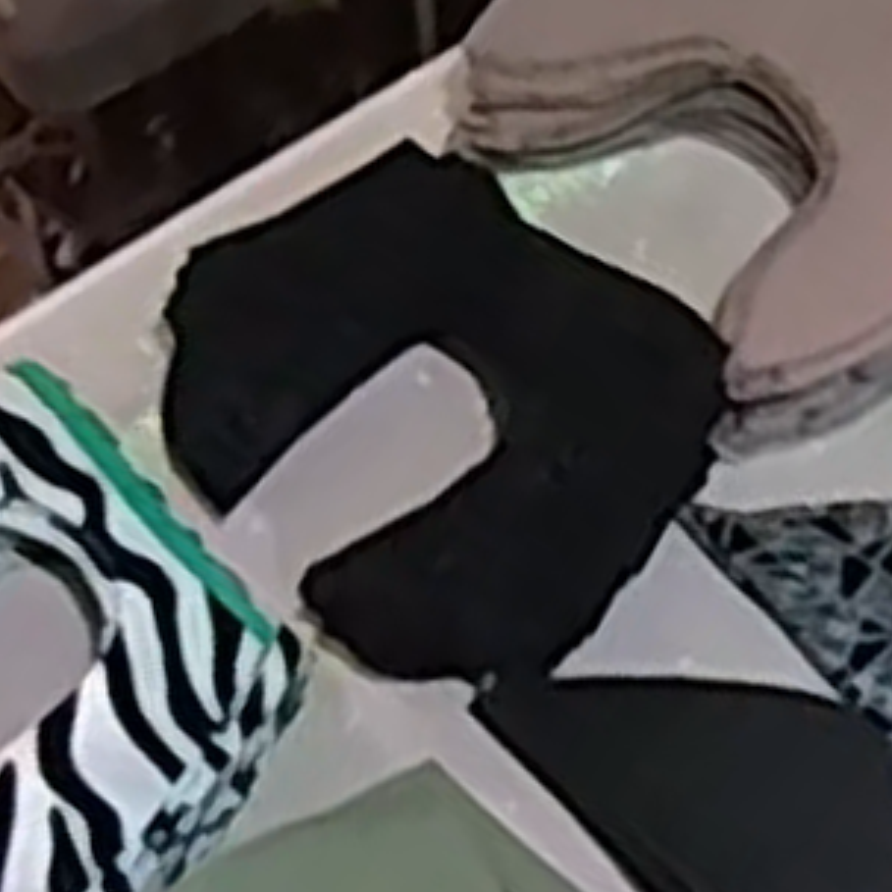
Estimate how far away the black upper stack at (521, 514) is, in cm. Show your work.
Edges: (192, 249), (644, 568)
True size ≈ 16.7 cm
Size in pixels = √((644 − 192)² + (568 − 249)²) = 553 px
Focal length ≈ 2160 px
Distance from the camera = focal length × true size ÷ size in pixels = 2160 × 16.7 ÷ 553 = 65.2 cm
